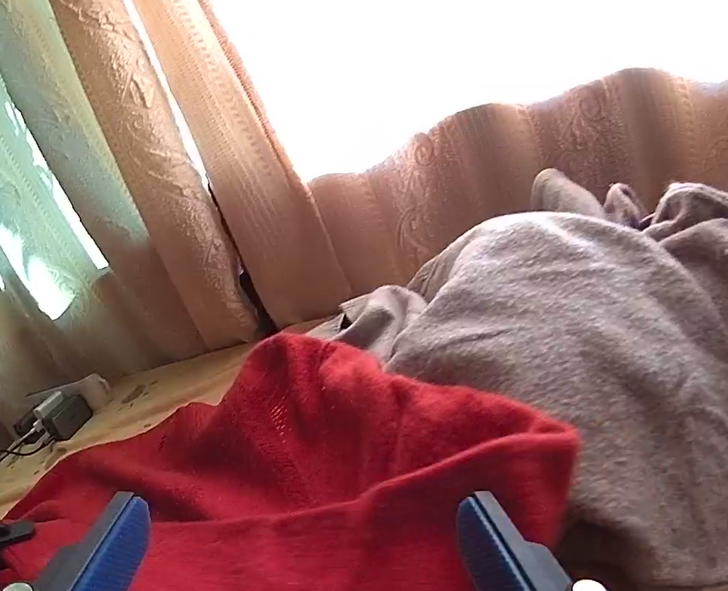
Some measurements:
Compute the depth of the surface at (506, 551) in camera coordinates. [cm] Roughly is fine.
8 cm
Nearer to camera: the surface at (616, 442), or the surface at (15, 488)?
the surface at (616, 442)
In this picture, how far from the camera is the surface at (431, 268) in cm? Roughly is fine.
31 cm
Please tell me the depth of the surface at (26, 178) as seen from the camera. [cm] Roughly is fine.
51 cm
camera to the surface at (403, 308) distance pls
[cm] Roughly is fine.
28 cm
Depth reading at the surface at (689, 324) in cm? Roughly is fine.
15 cm
